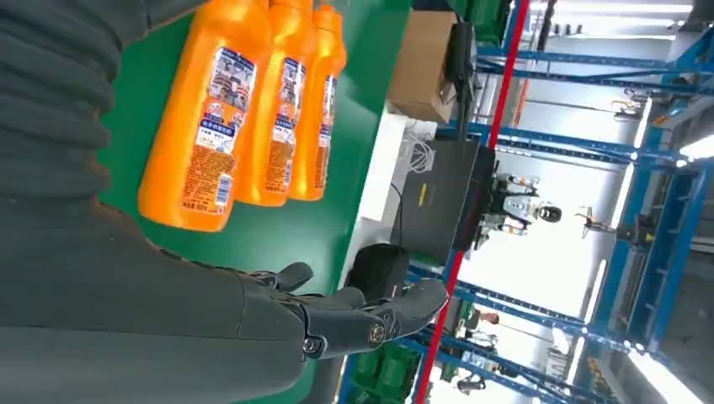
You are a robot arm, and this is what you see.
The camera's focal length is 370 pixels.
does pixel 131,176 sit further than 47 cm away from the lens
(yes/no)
No.
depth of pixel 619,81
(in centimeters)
251.2
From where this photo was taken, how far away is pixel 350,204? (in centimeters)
83.2
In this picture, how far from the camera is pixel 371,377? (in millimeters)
2860
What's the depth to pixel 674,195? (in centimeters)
242.7
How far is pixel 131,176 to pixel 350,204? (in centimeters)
53.3
